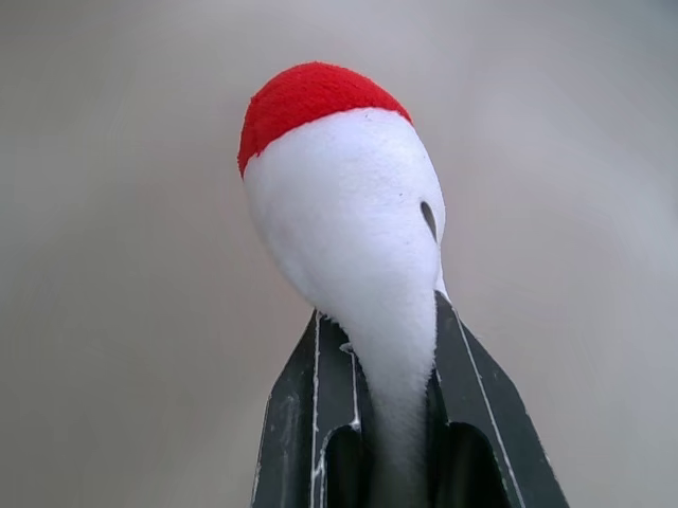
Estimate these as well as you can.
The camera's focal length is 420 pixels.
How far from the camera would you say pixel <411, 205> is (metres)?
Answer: about 0.073 m
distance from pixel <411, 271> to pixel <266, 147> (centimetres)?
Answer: about 3.5 cm
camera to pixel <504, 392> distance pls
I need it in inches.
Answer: about 2.4 in
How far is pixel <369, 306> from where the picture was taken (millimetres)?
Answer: about 66 mm
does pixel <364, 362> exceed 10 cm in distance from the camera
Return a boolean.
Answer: false
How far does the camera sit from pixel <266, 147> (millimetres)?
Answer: about 78 mm
